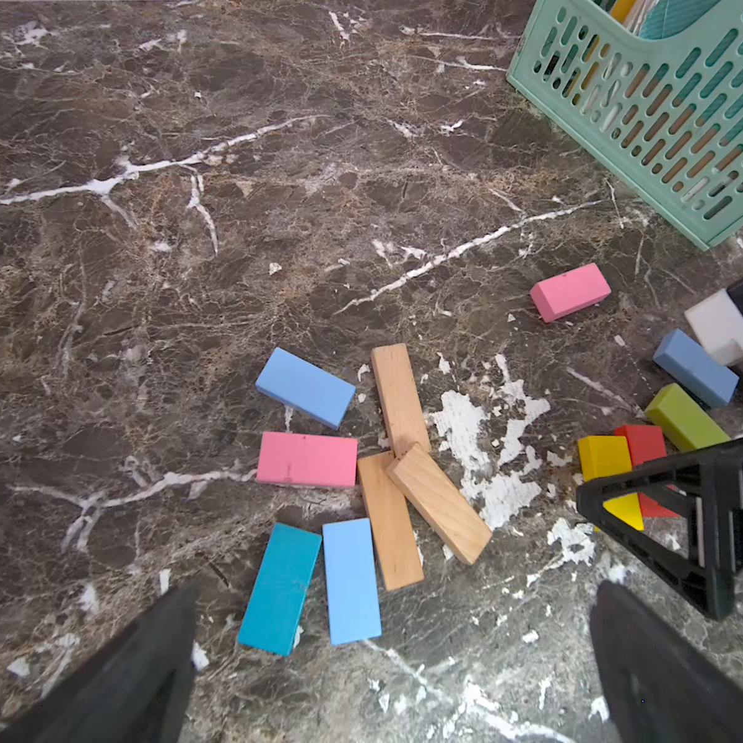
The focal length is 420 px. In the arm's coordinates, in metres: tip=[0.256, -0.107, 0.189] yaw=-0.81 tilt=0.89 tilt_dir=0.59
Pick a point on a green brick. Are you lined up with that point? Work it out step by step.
Green brick: at (688, 426)
Spot straight below the gripper: (341, 576)
Offset right in the picture ≈ 0.252 m
Offset up in the picture ≈ 0.093 m
Picture right, in the arm's axes = (cos(yaw), sin(yaw)) = (cos(-0.81), sin(-0.81)) = (0.689, -0.724)
Picture up, in the arm's axes = (-sin(yaw), cos(yaw)) = (0.724, 0.689)
Move = offset right × picture right + offset up × picture up = 0.252 × (0.689, -0.724) + 0.093 × (0.724, 0.689) = (0.241, -0.118) m
New position = tip + move = (0.256, -0.107) + (0.241, -0.118) = (0.497, -0.225) m
Length of the move = √(0.241² + (-0.118)²) = 0.268 m
Lined up (within 0.02 m)? 0.268 ≥ 0.02, so no
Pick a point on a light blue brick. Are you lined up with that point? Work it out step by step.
Light blue brick: at (291, 380)
Spot straight below the gripper: (341, 576)
Offset right in the picture ≈ -0.038 m
Offset up in the picture ≈ 0.112 m
Picture right, in the arm's axes = (cos(yaw), sin(yaw)) = (cos(-0.81), sin(-0.81)) = (0.689, -0.724)
Picture up, in the arm's axes = (-sin(yaw), cos(yaw)) = (0.724, 0.689)
Move = offset right × picture right + offset up × picture up = -0.038 × (0.689, -0.724) + 0.112 × (0.724, 0.689) = (0.055, 0.105) m
New position = tip + move = (0.256, -0.107) + (0.055, 0.105) = (0.311, -0.002) m
Length of the move = √(0.055² + 0.105²) = 0.119 m
Lined up (within 0.02 m)? 0.119 ≥ 0.02, so no
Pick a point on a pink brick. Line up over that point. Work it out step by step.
Pink brick: at (568, 292)
Spot straight below the gripper: (341, 576)
Offset right in the picture ≈ 0.171 m
Offset up in the picture ≈ 0.193 m
Picture right, in the arm's axes = (cos(yaw), sin(yaw)) = (cos(-0.81), sin(-0.81)) = (0.689, -0.724)
Picture up, in the arm's axes = (-sin(yaw), cos(yaw)) = (0.724, 0.689)
Move = offset right × picture right + offset up × picture up = 0.171 × (0.689, -0.724) + 0.193 × (0.724, 0.689) = (0.258, 0.009) m
New position = tip + move = (0.256, -0.107) + (0.258, 0.009) = (0.514, -0.098) m
Length of the move = √(0.258² + 0.009²) = 0.258 m
Lined up already (within 0.02 m)? 0.258 ≥ 0.02, so no
